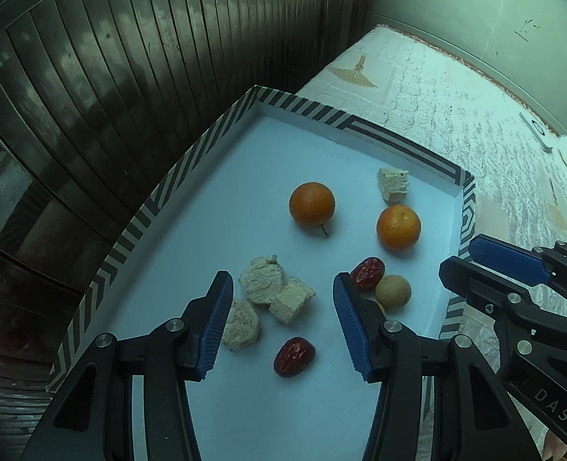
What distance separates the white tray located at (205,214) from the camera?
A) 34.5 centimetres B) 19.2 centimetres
B
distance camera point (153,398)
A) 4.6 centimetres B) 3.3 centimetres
A
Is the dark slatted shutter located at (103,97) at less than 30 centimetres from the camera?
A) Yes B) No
A
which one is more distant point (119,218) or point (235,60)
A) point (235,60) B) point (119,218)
A
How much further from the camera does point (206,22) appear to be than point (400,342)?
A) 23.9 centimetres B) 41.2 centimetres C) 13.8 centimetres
C
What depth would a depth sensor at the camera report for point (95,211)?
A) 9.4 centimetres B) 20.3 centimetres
B
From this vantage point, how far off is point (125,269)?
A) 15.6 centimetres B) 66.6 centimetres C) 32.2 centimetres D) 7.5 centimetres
A
